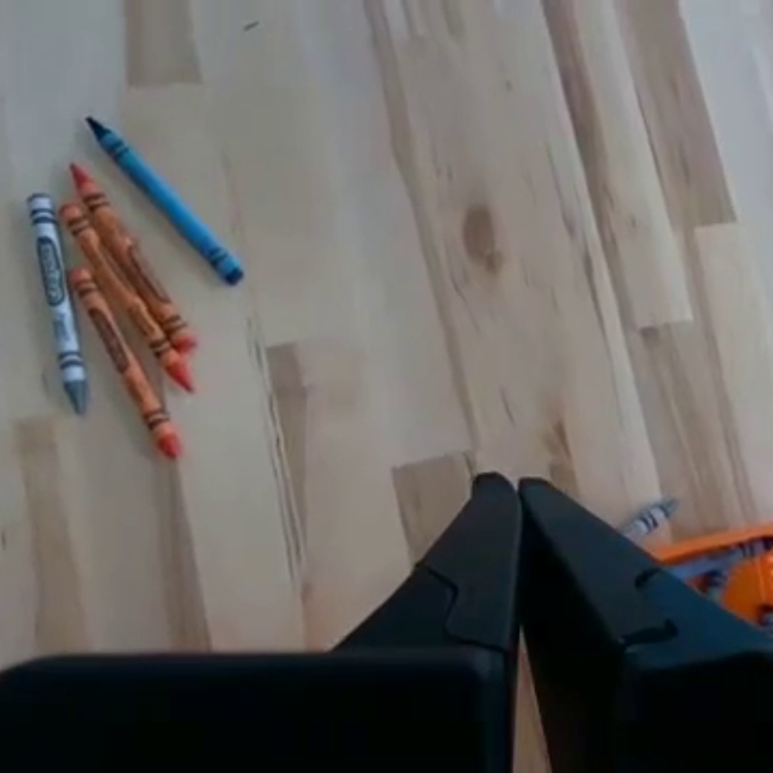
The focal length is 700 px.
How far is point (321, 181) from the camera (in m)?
0.33
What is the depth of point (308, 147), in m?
0.33
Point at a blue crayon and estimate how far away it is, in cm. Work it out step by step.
Pixel: (117, 149)
Opposite edges: (90, 116), (238, 280)
Size in pixels = √((238 − 90)² + (280 − 116)²) = 221 px
True size ≈ 9.3 cm
Depth = focal length × true size / size in pixels = 700 × 9.3 / 221 = 29.5 cm
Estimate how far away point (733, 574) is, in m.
0.35
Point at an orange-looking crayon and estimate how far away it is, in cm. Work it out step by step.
Pixel: (80, 278)
Opposite edges: (73, 268), (177, 456)
Size in pixels = √((177 − 73)² + (456 − 268)²) = 215 px
True size ≈ 8.8 cm
Depth = focal length × true size / size in pixels = 700 × 8.8 / 215 = 28.7 cm
